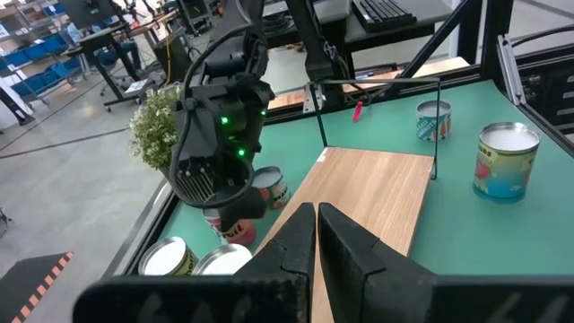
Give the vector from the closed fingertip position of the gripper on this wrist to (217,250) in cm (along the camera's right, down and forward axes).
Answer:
(-8.8, 7.4, 20.3)

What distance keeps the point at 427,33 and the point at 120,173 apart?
9.406 feet

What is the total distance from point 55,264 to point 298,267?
2.64 metres

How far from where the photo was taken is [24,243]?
2.36 m

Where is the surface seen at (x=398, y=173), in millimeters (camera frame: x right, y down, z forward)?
(174, 15, 462)

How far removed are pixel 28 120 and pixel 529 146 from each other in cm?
692.4

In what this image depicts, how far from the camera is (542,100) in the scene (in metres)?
0.68

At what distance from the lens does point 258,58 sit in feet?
1.16

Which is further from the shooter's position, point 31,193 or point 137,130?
point 31,193

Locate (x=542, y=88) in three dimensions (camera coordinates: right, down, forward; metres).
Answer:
(0.582, -0.176, 0.663)

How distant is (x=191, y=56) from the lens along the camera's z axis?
4.75 meters

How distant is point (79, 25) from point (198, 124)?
4.49 metres

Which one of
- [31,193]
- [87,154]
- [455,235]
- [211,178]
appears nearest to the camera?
[211,178]

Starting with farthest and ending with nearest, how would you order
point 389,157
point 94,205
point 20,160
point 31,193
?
point 20,160 → point 31,193 → point 94,205 → point 389,157

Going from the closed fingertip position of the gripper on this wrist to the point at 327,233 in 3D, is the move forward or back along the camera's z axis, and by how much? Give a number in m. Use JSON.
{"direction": "back", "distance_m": 0.025}

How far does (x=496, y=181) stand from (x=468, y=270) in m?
0.13

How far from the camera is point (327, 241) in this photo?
0.278 ft

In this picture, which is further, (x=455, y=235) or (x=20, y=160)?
(x=20, y=160)

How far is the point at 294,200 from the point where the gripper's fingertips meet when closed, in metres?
0.37

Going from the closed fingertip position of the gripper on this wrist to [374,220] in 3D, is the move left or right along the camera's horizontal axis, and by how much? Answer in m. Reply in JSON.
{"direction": "right", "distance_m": 0.108}

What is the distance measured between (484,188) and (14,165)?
16.850 feet

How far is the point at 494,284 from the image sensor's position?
0.04 m

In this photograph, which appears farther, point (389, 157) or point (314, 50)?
point (314, 50)

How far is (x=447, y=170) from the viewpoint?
1.634 ft

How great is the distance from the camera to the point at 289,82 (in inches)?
126.50

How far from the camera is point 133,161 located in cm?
294.7

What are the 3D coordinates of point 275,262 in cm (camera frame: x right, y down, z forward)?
(-0.3, 2.1, 6.3)
